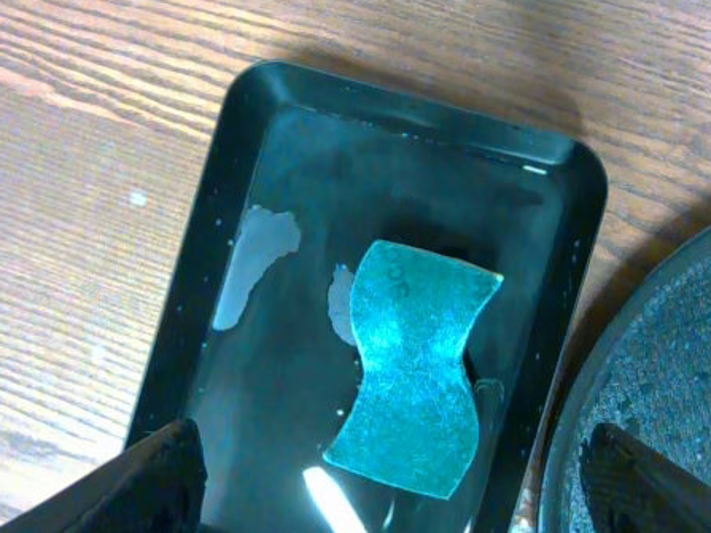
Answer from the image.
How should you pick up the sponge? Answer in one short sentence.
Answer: Grip it gently across its narrow middle, and lift slowly in case it drips.
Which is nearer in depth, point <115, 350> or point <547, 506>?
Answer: Of point <115, 350> and point <547, 506>, the one in front from the camera's view is point <547, 506>.
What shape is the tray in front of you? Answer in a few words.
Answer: Rectangular with rounded corners
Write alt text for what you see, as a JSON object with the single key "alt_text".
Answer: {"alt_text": "A teal sponge with curved-in sides lies in a dark tray with small puddles of liquid, on a wood-grain surface."}
